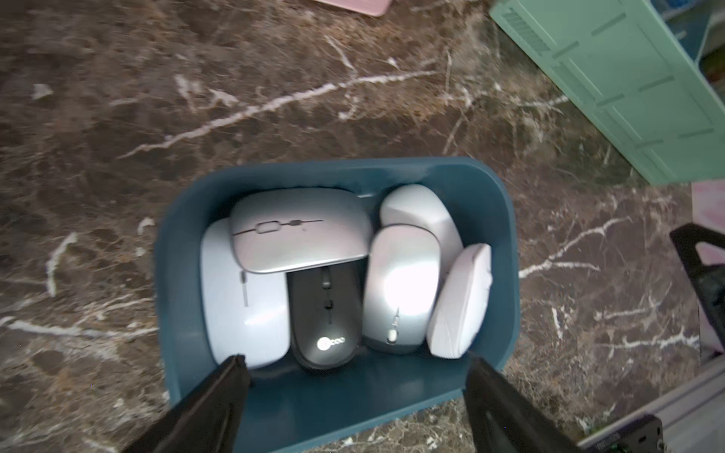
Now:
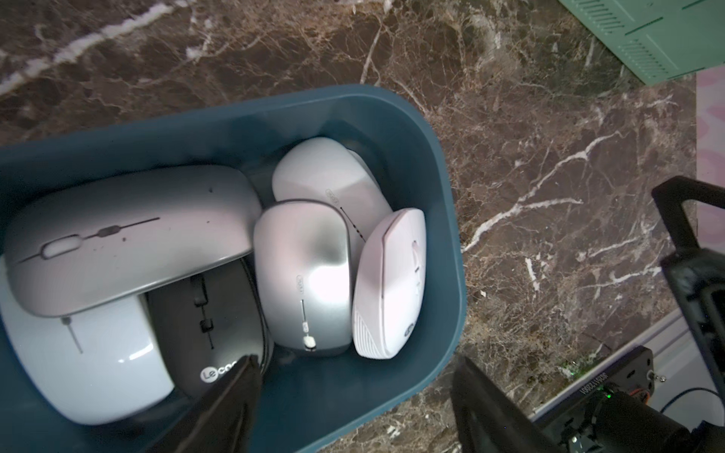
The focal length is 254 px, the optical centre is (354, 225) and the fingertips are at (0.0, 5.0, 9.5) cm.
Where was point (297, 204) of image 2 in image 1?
[408, 227]
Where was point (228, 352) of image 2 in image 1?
[338, 329]
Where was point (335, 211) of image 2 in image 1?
[434, 236]
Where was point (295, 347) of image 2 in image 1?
[378, 339]
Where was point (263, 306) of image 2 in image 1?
[366, 299]
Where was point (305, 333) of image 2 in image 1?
[393, 326]
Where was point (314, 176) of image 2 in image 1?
[415, 210]
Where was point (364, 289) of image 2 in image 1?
[451, 294]
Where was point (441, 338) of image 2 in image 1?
[494, 352]
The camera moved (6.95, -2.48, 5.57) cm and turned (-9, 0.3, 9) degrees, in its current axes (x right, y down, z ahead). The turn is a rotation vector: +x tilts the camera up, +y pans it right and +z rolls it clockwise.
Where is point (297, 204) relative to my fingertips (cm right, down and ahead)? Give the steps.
In image 1: (408, 227)
Lens distortion: small
Without the rotation = (408, 227) rotated by (9, -0.3, -9) degrees = (404, 178)
Parallax in x = 404 - 297 = 107 px
Pixels from centre = 404 - 354 = 50 px
Depth = (focal length * move right - pixels from centre * move ahead) / parallax = (254 * 6.95 - 50 * 5.57) / 107 = (1765.3 - 278.5) / 107 = 1486.8 / 107 = 13.9 cm
Right of the camera = (x - centre x) * depth / focal length = (297 - 354) * 13.9 / 254 = -3.1 cm
Down from the camera = (y - centre y) * depth / focal length = (204 - 225) * 13.9 / 254 = -1.1 cm
From the fingertips = (right, down, depth) - fingertips = (-3.1, -1.1, 13.9) - (0.0, 5.0, 9.5) = (-3.1, -6.1, 4.4) cm
Between the fingers? no
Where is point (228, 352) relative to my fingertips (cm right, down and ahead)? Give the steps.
In image 1: (338, 329)
Lens distortion: small
Without the rotation = (338, 329) rotated by (9, -0.3, -9) degrees = (350, 286)
Parallax in x = 350 - 228 = 122 px
Pixels from centre = 350 - 354 = -4 px
Depth = (focal length * move right - pixels from centre * move ahead) / parallax = (254 * 6.95 - (-4) * 5.57) / 122 = (1765.3 - (-22.28)) / 122 = 1787.58 / 122 = 14.7 cm
Right of the camera ~ -7.3 cm
Down from the camera ~ 6.9 cm
From the fingertips = (right, down, depth) - fingertips = (-7.3, 6.9, 14.7) - (0.0, 5.0, 9.5) = (-7.3, 1.9, 5.2) cm
Between the fingers? no
